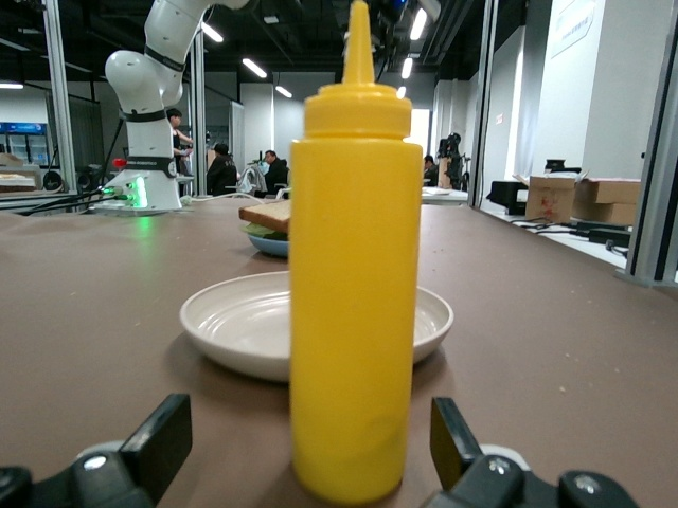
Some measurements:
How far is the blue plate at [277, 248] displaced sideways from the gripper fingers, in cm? 7.7 centimeters left
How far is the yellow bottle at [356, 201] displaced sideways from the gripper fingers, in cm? 1.5 centimeters right
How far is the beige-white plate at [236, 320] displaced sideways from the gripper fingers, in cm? 6.9 centimeters left
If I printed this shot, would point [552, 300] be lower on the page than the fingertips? no
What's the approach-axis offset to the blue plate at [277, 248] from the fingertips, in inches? 16.7 inches
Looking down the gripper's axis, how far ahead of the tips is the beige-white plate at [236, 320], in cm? 15.5 centimeters
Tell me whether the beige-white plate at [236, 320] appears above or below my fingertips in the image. above
